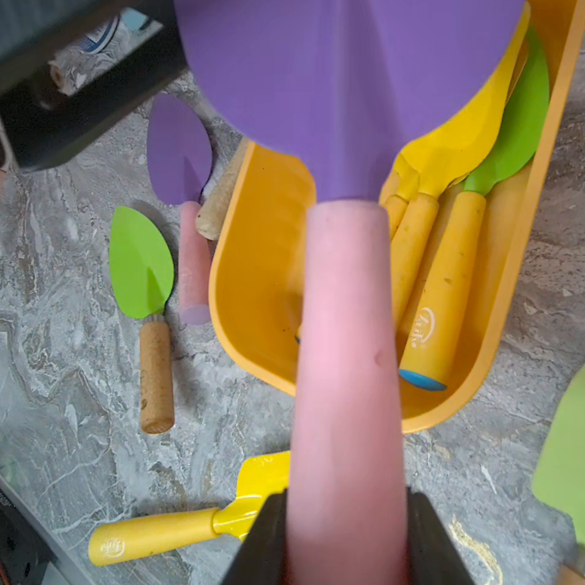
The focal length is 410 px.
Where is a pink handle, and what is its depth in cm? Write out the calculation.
Location: (191, 248)
Edge pixels: (192, 201), (194, 324)
Size in the image = √((194 - 192)² + (324 - 201)²) = 123 px
Physical size ≈ 10.1 cm
Distance = focal length × physical size / size in the image = 410 × 10.1 / 123 = 33.7 cm
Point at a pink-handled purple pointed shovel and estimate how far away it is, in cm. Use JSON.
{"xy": [179, 141], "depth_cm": 37.3}
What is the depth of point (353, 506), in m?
0.067
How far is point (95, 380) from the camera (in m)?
0.380
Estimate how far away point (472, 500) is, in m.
0.221
